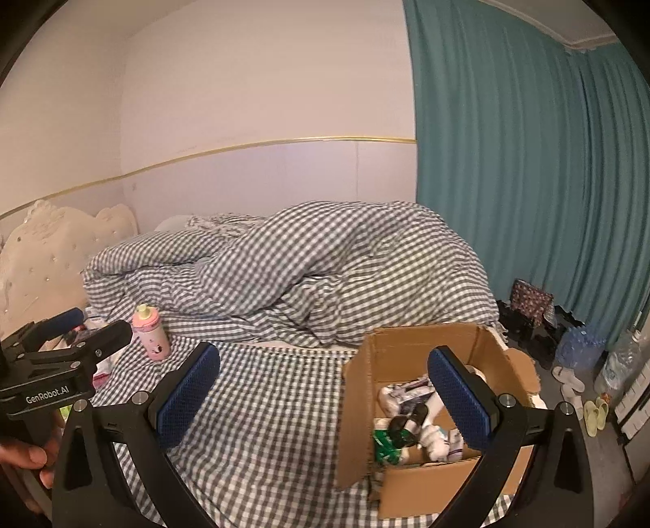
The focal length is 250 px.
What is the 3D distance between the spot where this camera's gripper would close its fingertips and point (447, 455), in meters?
0.362

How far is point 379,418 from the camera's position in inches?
15.18

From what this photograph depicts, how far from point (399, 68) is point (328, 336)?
4.621 feet

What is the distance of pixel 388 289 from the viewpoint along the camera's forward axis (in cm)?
55.5

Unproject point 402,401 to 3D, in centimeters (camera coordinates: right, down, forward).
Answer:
(14.7, 24.2, 41.4)

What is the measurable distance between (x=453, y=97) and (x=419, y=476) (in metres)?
1.662

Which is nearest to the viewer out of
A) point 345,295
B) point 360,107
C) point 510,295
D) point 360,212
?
point 345,295

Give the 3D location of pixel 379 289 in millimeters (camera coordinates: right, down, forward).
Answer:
(122, 38, 557)

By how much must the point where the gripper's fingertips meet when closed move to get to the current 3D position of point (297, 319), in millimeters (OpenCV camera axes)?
(-69, 80, 486)

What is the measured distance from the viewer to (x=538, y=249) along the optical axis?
140.5 cm

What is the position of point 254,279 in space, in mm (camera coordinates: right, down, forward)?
(-171, 17, 594)

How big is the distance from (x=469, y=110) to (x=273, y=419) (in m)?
1.718

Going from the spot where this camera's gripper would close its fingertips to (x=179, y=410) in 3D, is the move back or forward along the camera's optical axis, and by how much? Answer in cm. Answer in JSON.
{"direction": "back", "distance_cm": 5.5}

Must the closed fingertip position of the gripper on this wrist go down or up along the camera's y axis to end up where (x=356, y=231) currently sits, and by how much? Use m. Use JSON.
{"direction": "up", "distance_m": 0.136}

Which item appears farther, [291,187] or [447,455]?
[291,187]

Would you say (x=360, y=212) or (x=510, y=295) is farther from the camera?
(x=510, y=295)

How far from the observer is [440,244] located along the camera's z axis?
61.2 cm

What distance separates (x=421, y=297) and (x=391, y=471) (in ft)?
1.429

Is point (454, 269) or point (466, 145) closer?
point (454, 269)

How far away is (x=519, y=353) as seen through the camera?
31.3 cm

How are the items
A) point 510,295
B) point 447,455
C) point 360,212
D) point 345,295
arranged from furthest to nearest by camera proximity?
point 510,295 → point 360,212 → point 345,295 → point 447,455

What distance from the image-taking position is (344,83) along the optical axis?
1.079 m

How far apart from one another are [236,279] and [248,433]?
36.1 cm

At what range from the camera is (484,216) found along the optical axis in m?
1.365

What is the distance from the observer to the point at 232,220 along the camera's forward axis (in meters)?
1.091

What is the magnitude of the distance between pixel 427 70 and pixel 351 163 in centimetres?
77.8

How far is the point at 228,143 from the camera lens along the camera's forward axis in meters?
1.267
